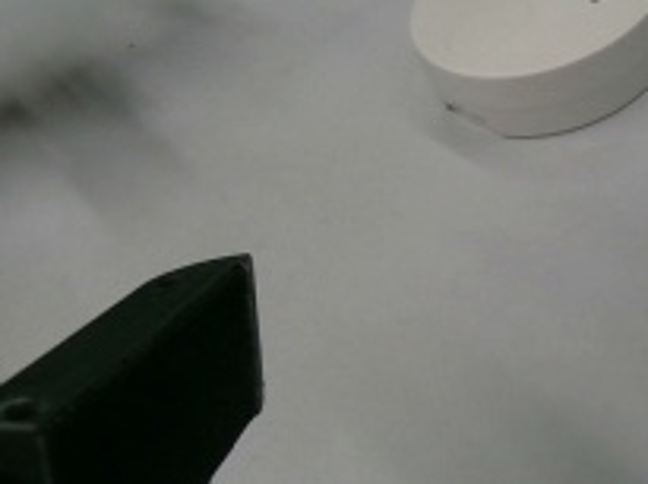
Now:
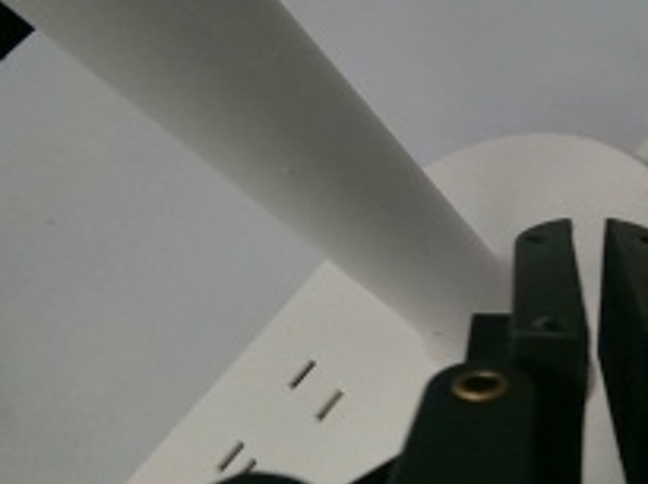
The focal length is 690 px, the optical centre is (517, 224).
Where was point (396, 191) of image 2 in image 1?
out of view
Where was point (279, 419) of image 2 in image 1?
out of view
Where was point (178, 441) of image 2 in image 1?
out of view
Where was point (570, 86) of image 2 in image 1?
out of view
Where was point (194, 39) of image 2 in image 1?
out of view
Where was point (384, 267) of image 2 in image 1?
out of view
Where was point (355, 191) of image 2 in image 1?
out of view
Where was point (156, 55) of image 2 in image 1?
out of view
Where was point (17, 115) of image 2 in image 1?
out of view
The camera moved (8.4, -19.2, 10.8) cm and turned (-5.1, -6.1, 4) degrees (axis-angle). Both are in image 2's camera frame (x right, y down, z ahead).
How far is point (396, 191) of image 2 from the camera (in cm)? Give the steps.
Same point in image 1: out of view, so can't triangulate
Depth by eye ≈ 10.8 cm
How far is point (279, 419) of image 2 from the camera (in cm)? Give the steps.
Same point in image 1: out of view, so can't triangulate
Depth by eye ≈ 15.8 cm
